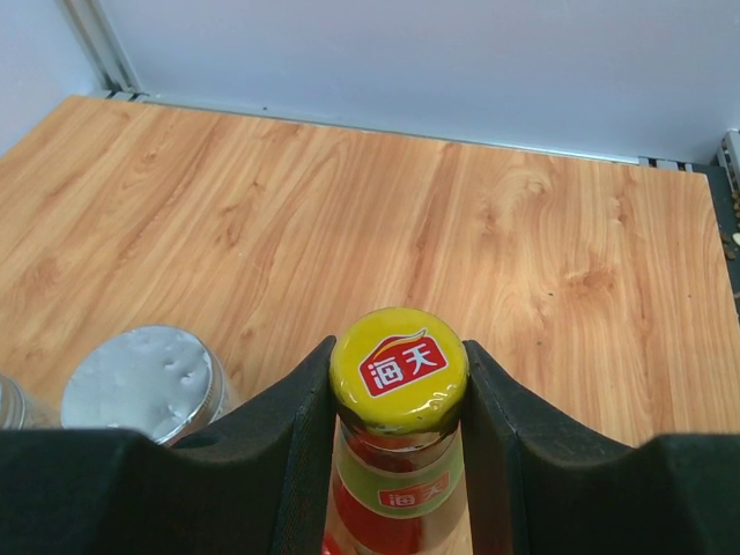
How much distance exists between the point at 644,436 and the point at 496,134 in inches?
15.23

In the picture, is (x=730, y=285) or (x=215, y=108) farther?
(x=215, y=108)

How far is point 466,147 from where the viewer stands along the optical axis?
1.672ft

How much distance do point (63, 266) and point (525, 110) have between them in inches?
19.05

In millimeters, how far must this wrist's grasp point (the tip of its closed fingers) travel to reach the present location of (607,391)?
252

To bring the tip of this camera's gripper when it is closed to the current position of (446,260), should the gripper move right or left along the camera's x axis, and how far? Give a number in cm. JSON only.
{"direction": "right", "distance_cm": 5.4}

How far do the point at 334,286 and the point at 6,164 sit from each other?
0.381m

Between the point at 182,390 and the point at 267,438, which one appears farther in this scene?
the point at 182,390

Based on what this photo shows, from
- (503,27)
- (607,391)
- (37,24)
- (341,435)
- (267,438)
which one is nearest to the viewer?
(267,438)

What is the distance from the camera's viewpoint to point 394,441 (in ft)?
0.358

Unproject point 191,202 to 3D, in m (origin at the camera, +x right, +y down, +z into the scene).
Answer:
(-0.166, -0.070, 0.484)

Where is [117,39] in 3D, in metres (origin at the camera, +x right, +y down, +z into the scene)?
(-0.303, -0.287, 0.627)

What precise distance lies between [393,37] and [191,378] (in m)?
0.454

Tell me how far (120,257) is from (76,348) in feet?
0.296

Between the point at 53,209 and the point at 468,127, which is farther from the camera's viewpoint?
the point at 468,127

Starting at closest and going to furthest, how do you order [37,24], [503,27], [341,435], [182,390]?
[341,435] < [182,390] < [503,27] < [37,24]

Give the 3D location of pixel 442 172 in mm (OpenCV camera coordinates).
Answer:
(72, -103, 488)

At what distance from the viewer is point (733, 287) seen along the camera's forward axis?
1.328ft

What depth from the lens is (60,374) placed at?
0.379 meters

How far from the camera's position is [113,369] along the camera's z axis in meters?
0.204

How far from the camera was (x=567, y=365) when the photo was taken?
13.84 inches

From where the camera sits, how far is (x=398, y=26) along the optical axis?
519 mm

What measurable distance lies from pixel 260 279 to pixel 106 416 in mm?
234

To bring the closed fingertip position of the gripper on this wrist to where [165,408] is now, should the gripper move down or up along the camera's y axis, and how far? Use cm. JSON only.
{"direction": "down", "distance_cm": 2.9}

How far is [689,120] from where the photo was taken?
1.668 feet

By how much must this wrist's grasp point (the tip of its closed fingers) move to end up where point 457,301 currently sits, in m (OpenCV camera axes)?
(0.058, -0.001, 0.245)

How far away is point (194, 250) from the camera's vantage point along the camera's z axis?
0.445 m
